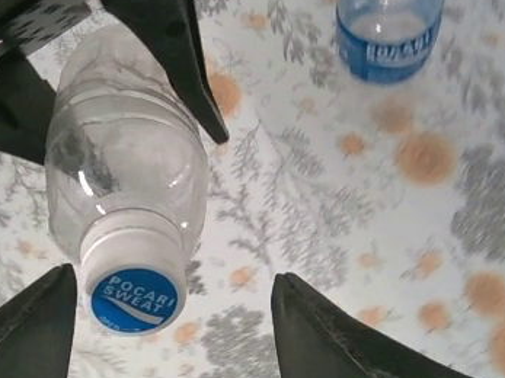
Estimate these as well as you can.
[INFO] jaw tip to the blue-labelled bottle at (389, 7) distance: 25.0 cm
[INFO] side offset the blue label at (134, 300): 1.1 cm to the left
